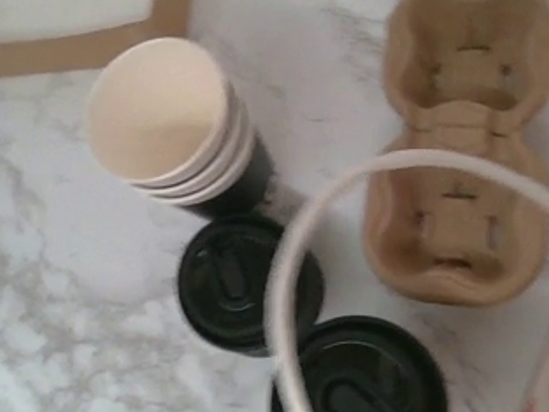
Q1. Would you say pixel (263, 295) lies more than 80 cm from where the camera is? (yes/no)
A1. no

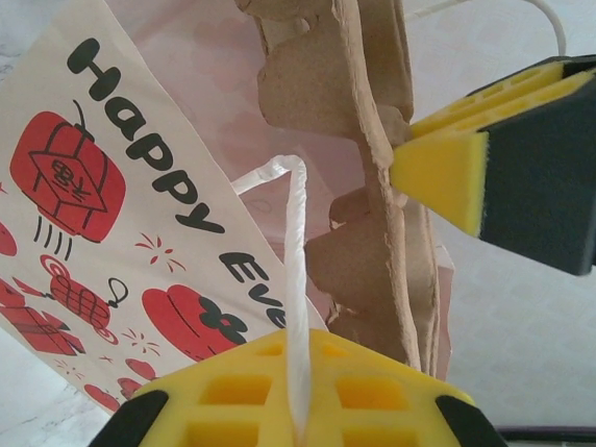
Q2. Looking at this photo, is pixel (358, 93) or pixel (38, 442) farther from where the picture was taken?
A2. pixel (38, 442)

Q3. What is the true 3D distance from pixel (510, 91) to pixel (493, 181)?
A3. ~5.1 cm

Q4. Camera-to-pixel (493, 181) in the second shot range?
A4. ~12.5 cm

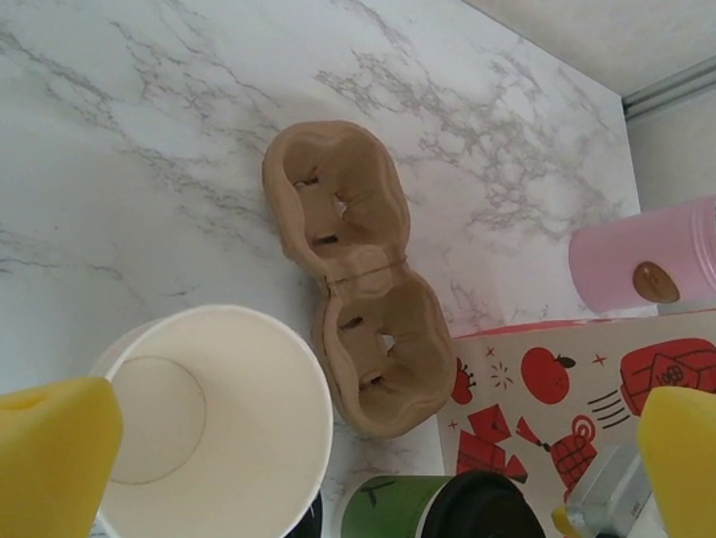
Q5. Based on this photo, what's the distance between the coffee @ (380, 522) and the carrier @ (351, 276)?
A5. ~15.2 cm

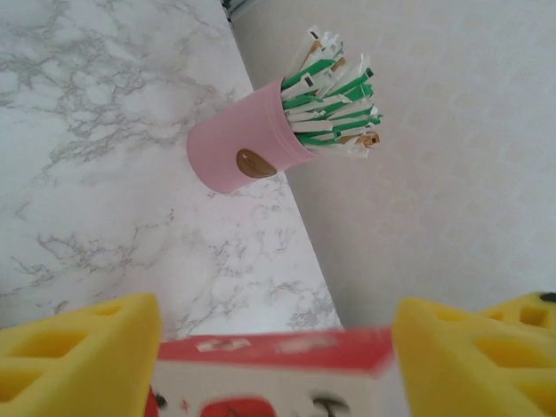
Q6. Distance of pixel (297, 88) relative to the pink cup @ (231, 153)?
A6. ~11.6 cm

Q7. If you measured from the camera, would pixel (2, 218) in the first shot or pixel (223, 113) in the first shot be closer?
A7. pixel (223, 113) in the first shot

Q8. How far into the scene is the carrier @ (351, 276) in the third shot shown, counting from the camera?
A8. ~34.4 cm

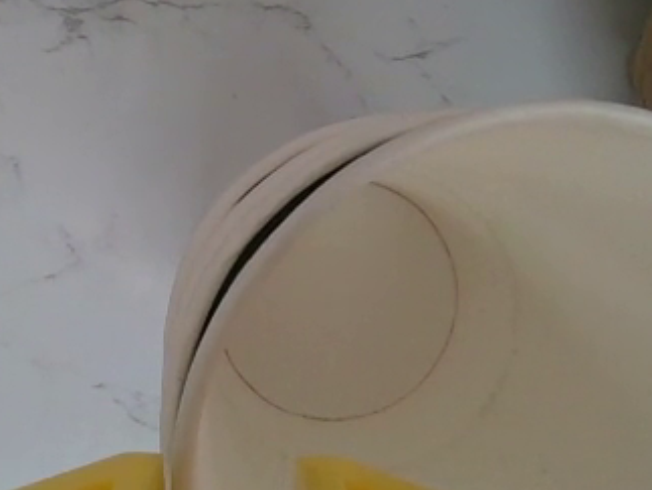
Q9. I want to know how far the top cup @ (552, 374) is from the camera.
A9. ~16.1 cm

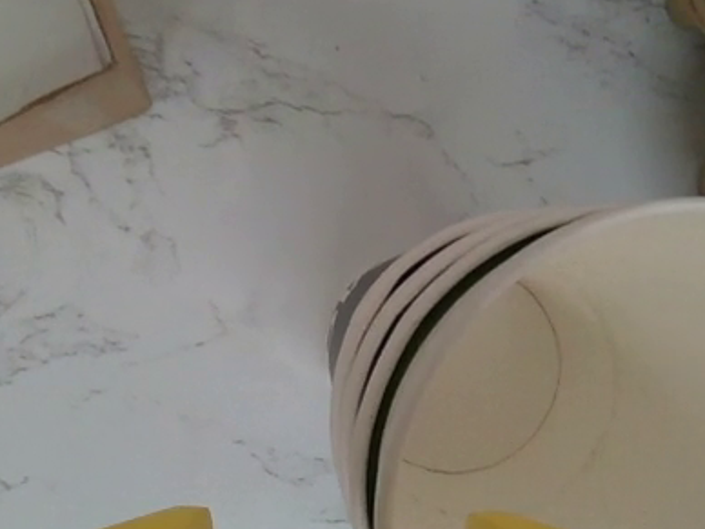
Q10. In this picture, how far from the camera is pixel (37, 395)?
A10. ~24.0 cm

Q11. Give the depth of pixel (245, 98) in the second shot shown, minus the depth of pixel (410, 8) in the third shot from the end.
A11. -29.1 cm

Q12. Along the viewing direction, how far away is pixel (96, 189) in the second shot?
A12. ~15.5 cm

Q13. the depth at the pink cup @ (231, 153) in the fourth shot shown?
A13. ~41.9 cm

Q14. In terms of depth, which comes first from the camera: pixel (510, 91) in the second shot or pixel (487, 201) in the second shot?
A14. pixel (487, 201) in the second shot

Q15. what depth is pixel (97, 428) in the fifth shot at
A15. ~24.4 cm

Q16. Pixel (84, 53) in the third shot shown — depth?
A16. ~31.9 cm

